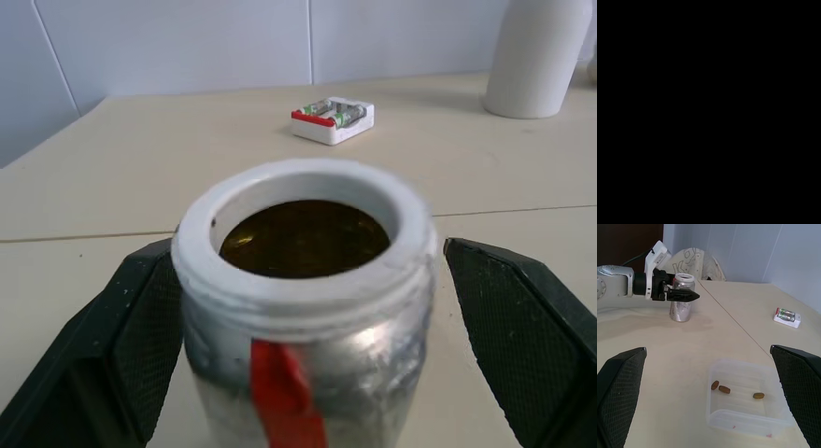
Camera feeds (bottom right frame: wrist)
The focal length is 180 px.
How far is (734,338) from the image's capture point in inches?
17.62

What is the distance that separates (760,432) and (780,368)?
0.203m

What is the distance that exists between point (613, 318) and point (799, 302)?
70.1 cm

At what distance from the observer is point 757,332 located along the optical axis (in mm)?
497

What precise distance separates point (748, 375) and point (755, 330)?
0.187 meters

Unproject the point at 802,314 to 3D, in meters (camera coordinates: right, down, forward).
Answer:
(0.328, -0.075, 0.673)

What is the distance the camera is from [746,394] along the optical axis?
12.17 inches

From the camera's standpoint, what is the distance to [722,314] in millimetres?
543

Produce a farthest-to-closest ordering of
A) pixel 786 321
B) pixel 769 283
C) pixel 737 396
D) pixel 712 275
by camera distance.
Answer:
1. pixel 712 275
2. pixel 769 283
3. pixel 786 321
4. pixel 737 396

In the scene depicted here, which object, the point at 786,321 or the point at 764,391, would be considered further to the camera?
the point at 786,321

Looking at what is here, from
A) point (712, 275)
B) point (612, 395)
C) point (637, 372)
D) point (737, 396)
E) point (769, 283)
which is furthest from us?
point (712, 275)

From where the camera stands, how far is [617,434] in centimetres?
6.4

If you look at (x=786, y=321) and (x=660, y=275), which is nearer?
(x=660, y=275)

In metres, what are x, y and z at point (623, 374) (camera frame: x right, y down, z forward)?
(-0.033, 0.015, 0.070)

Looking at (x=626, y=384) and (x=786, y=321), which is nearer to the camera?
(x=626, y=384)

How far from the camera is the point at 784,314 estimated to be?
1.910 feet

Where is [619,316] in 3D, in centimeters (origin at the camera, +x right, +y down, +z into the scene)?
(-20.7, -4.5, 41.5)

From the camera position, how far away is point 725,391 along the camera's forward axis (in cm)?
30.0

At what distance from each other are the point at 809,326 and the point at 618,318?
0.554 metres

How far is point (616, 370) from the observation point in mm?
68

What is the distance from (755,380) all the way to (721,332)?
158 millimetres

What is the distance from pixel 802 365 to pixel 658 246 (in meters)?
0.350

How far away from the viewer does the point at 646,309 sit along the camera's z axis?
467mm
